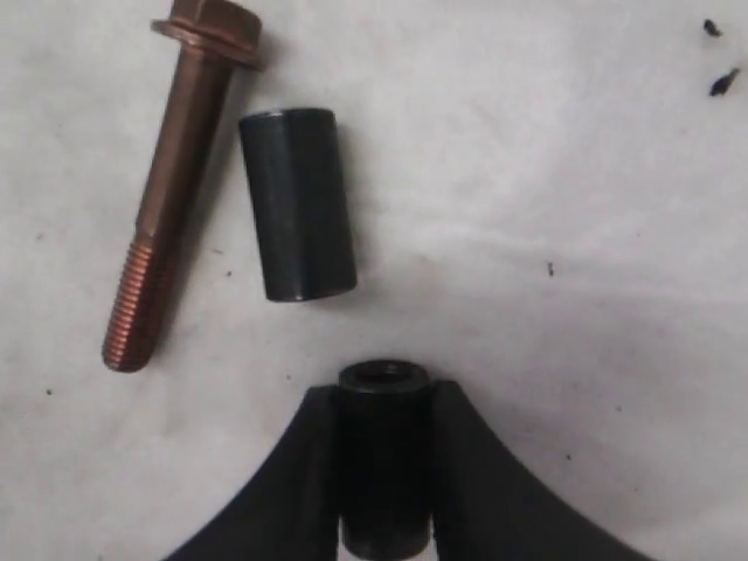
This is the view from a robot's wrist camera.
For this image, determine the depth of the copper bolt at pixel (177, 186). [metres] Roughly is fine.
~0.11 metres
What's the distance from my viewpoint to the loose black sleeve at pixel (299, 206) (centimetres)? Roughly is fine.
~10 centimetres
